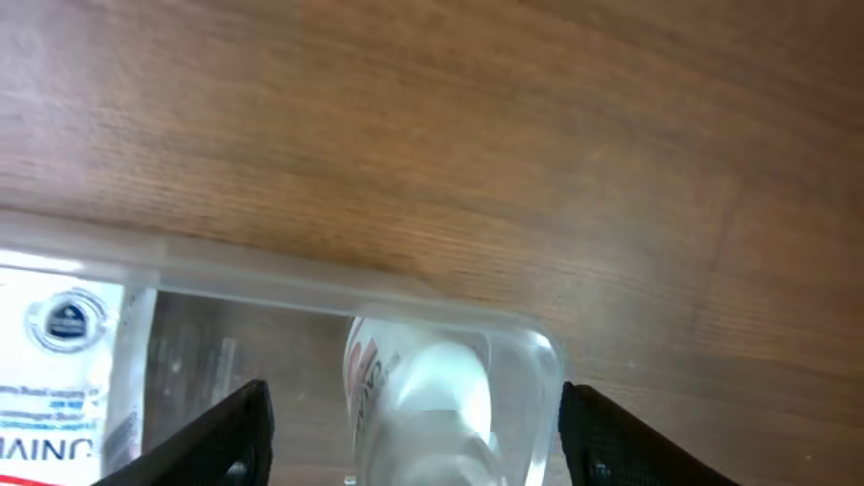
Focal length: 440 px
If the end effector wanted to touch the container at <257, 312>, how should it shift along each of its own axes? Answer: left by 75 millimetres, down by 36 millimetres, forward by 87 millimetres
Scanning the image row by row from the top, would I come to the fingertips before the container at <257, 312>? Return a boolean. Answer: false
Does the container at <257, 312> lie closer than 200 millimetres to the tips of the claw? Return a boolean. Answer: true
